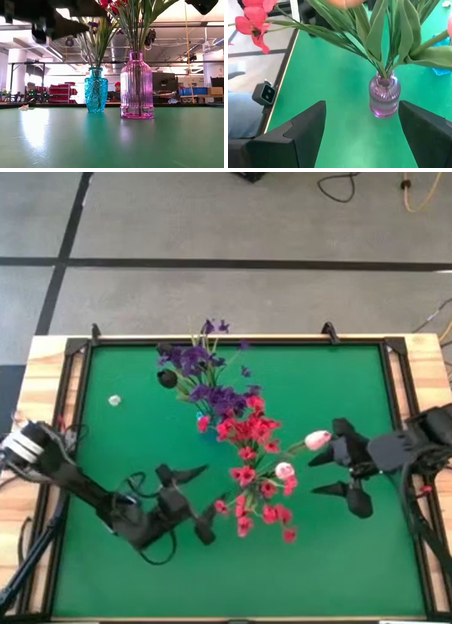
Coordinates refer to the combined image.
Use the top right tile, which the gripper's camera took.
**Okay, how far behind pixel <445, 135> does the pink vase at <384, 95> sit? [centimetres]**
around 20.7 cm

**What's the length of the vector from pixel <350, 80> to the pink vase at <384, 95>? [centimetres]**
around 15.8 cm

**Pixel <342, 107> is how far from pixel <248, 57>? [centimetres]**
around 192.6 cm

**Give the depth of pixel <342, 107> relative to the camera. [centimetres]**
around 37.3 cm

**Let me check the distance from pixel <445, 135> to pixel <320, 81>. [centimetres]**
around 38.8 cm

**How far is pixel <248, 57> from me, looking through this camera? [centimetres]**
around 190.4 cm

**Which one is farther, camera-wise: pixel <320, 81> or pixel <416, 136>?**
pixel <320, 81>

